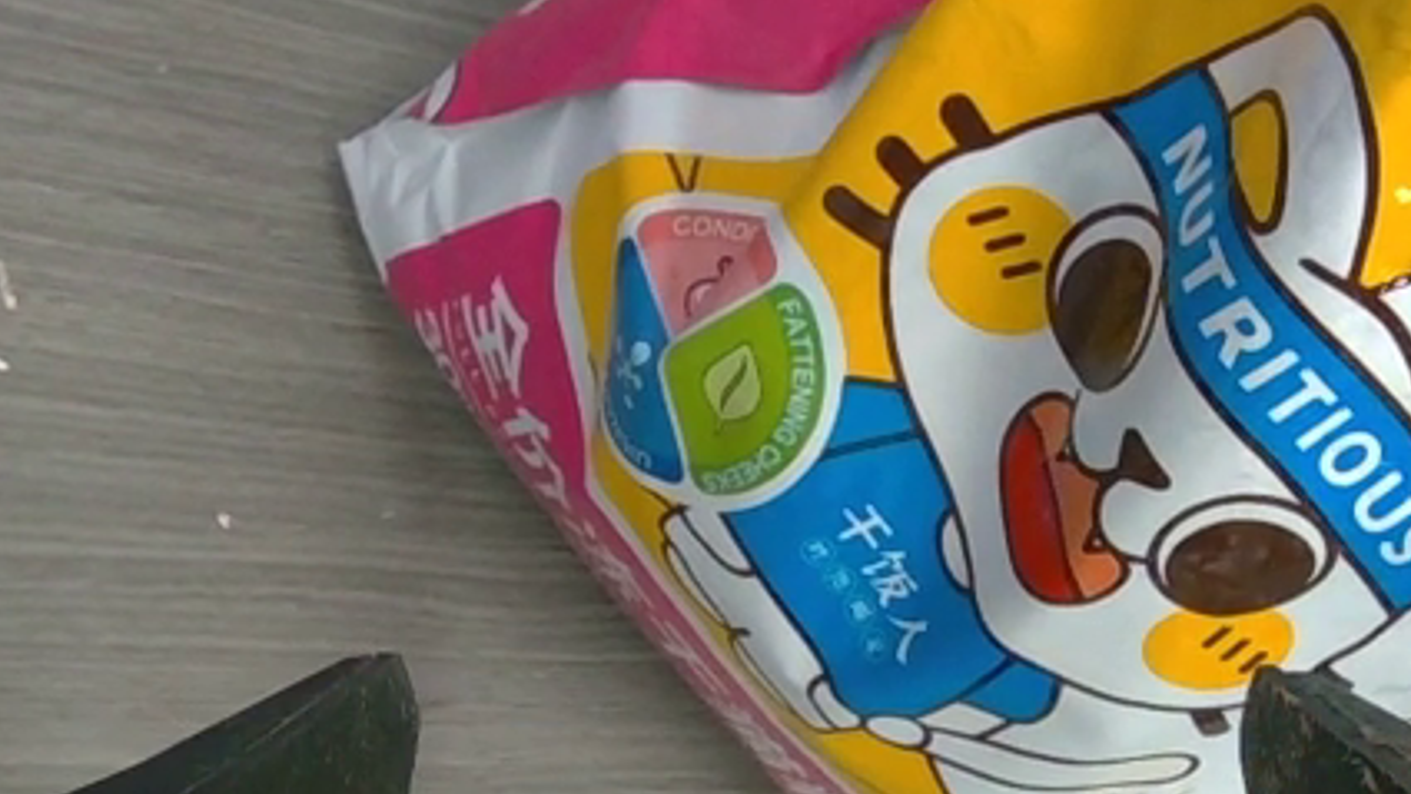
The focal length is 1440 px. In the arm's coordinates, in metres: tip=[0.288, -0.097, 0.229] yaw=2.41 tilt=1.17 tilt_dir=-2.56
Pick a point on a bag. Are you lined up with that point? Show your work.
Bag: at (1303, 197)
Spot straight below the gripper: (357, 784)
Offset right in the picture ~ 0.055 m
Offset up in the picture ~ 0.060 m
Picture right, in the arm's axes = (cos(yaw), sin(yaw)) = (cos(2.41), sin(2.41)) = (-0.744, 0.668)
Picture up, in the arm's axes = (-sin(yaw), cos(yaw)) = (-0.668, -0.744)
Move = offset right * picture right + offset up * picture up = 0.055 * (-0.744, 0.668) + 0.060 * (-0.668, -0.744) = (-0.081, -0.008) m
Target = tip + move = (0.288, -0.097) + (-0.081, -0.008) = (0.207, -0.105) m
Length of the move = sqrt((-0.081)**2 + (-0.008)**2) = 0.081 m
Lined up (within 0.02 m)? 0.081 >= 0.02, so no
